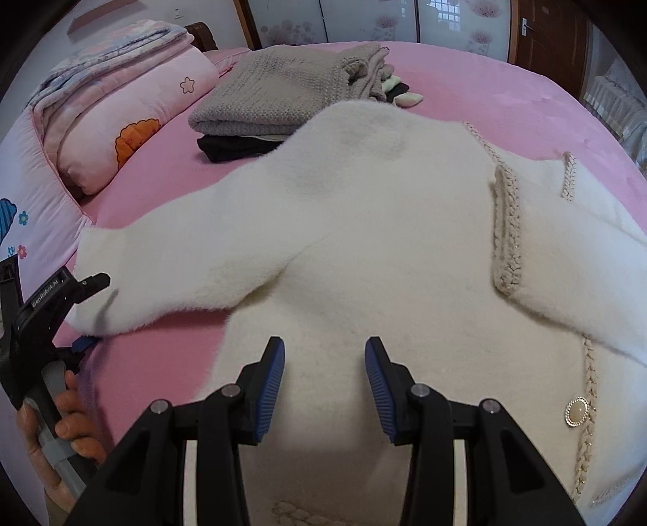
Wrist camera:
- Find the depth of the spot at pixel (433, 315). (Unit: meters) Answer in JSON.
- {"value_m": 0.15}
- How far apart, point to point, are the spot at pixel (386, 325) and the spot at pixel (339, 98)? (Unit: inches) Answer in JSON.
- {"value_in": 9}
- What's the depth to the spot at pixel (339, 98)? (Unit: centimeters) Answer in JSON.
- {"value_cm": 22}
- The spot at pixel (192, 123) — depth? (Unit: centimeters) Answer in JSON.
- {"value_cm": 27}
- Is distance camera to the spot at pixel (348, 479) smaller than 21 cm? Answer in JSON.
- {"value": true}
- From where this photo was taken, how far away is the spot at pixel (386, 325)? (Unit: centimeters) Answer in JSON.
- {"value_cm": 15}
